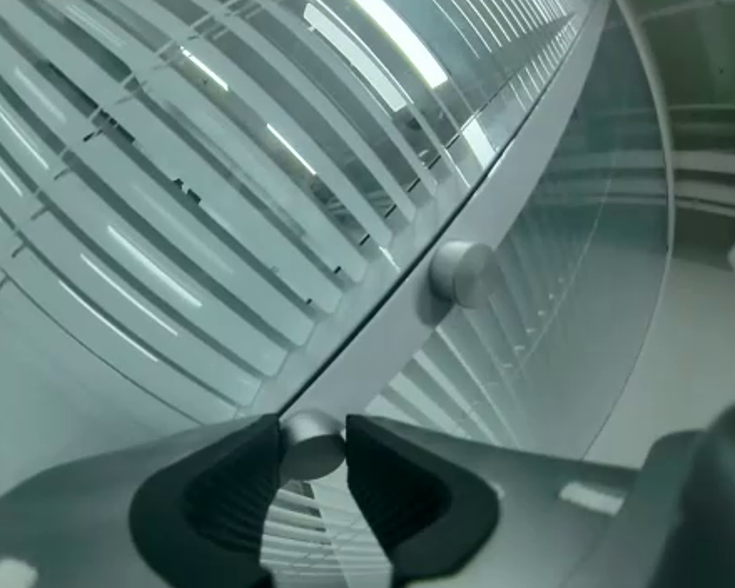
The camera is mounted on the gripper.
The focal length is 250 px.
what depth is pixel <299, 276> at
0.124 meters.
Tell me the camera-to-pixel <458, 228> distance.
0.118 meters.
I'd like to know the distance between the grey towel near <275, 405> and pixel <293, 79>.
Not found.
